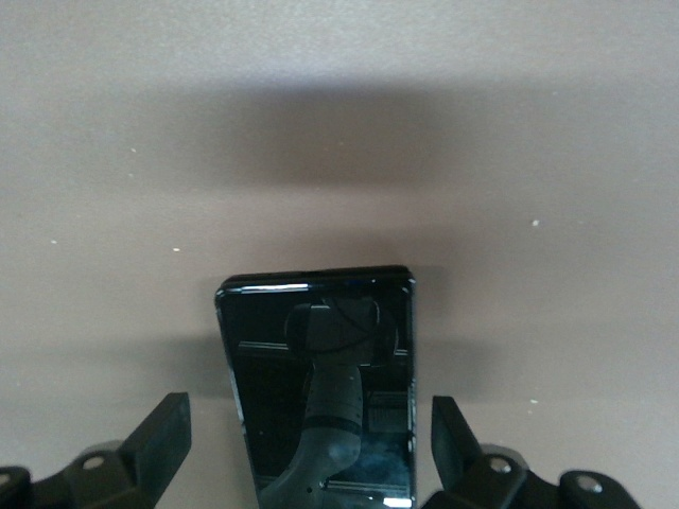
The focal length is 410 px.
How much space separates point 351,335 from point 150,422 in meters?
0.071

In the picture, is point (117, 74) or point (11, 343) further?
point (11, 343)

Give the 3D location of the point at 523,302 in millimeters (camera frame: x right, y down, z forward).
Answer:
(68, 17, 153)

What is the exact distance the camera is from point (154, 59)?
123 millimetres

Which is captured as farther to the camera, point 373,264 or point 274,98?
point 373,264

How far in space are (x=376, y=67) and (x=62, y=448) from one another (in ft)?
0.695

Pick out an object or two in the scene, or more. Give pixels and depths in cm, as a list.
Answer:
- phone [321,378]: 15.5 cm

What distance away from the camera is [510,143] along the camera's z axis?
0.429 feet

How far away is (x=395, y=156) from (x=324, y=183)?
2.5cm

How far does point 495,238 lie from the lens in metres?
0.143

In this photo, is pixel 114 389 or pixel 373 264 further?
pixel 114 389

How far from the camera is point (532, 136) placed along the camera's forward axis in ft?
0.425

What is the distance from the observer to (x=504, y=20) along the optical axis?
11.7 centimetres

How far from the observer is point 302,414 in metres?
0.161

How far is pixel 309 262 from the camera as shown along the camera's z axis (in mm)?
149

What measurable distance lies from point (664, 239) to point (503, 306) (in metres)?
0.059

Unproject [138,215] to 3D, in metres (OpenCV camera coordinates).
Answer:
(-0.071, -0.014, 0.143)

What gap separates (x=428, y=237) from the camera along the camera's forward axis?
0.144m
